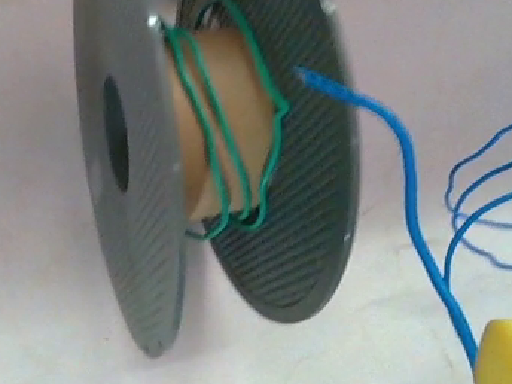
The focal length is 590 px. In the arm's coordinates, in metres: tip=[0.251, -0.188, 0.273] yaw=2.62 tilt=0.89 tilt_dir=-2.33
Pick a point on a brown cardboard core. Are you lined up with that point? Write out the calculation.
Brown cardboard core: at (243, 97)
Going straight down, the gripper lands at: (71, 380)
Error right in the picture ≈ 0.052 m
Error up in the picture ≈ 0.106 m
Picture right, in the arm's axes = (cos(yaw), sin(yaw)) = (cos(2.62), sin(2.62)) = (-0.867, 0.498)
Picture up, in the arm's axes = (-sin(yaw), cos(yaw)) = (-0.498, -0.867)
Move = error right × picture right + error up × picture up = 0.052 × (-0.867, 0.498) + 0.106 × (-0.498, -0.867) = (-0.098, -0.066) m
Goal = tip + move = (0.251, -0.188) + (-0.098, -0.066) = (0.153, -0.254) m
Distance to move = √((-0.098)² + (-0.066)²) = 0.118 m
Lined up (within 0.02 m)? 0.118 ≥ 0.02, so no
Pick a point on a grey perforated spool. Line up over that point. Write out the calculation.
Grey perforated spool: at (286, 265)
Going straight down, the gripper lands at: (71, 380)
Error right in the picture ≈ 0.081 m
Error up in the picture ≈ 0.044 m
Picture right, in the arm's axes = (cos(yaw), sin(yaw)) = (cos(2.62), sin(2.62)) = (-0.867, 0.498)
Picture up, in the arm's axes = (-sin(yaw), cos(yaw)) = (-0.498, -0.867)
Move = error right × picture right + error up × picture up = 0.081 × (-0.867, 0.498) + 0.044 × (-0.498, -0.867) = (-0.092, 0.002) m
Goal = tip + move = (0.251, -0.188) + (-0.092, 0.002) = (0.159, -0.186) m
Distance to move = √((-0.092)² + 0.002²) = 0.092 m
Already lined up (within 0.02 m)? 0.092 ≥ 0.02, so no
